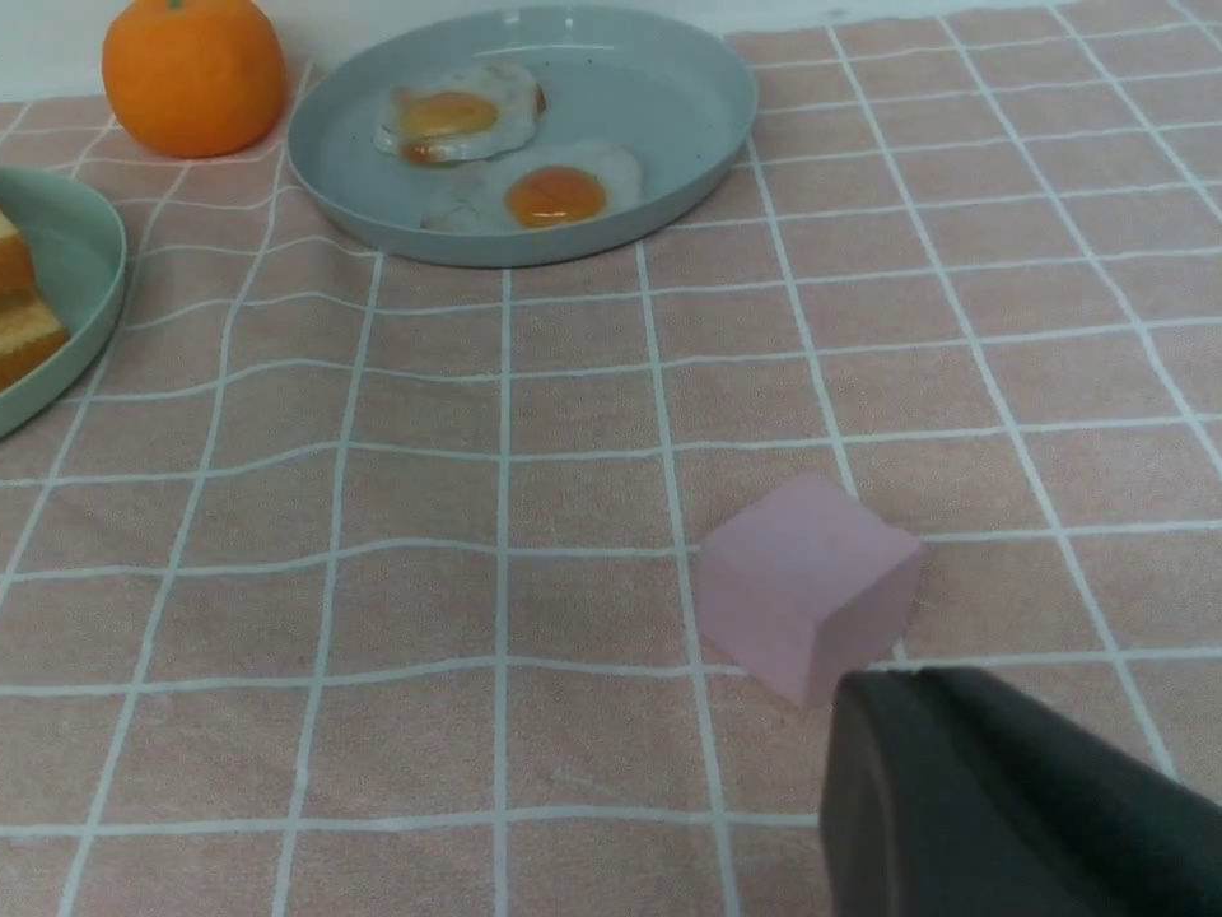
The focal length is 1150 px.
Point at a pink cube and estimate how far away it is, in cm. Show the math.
Position in the image: (806, 585)
Opposite edges: (716, 528), (892, 645)
Size in the image = sqrt((892 - 716)^2 + (645 - 528)^2) = 211 px
Real size ≈ 5.0 cm
Depth = focal length * real size / size in the image = 1150 * 5.0 / 211 = 27.3 cm
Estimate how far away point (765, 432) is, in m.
0.336
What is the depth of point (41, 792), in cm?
27.7
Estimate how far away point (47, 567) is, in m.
0.332
